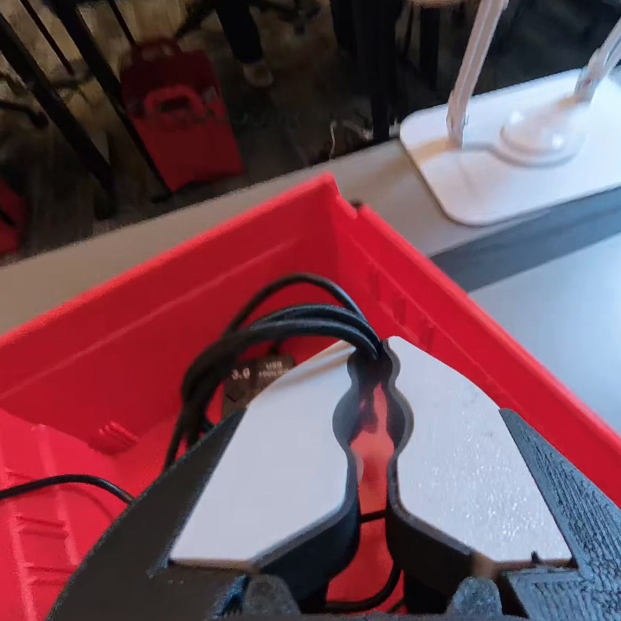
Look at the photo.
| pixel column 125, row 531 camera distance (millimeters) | 68 |
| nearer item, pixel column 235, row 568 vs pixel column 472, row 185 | pixel column 235, row 568 |
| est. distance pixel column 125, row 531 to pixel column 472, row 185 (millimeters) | 371 |
